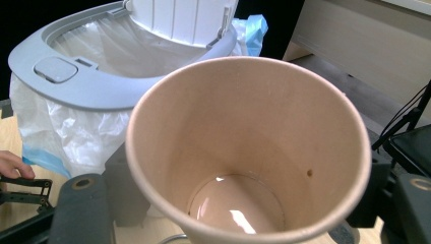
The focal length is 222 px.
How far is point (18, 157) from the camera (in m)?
0.305
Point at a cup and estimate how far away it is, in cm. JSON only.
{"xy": [249, 153], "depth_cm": 13.5}
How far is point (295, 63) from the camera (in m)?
1.904
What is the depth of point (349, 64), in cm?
141.1
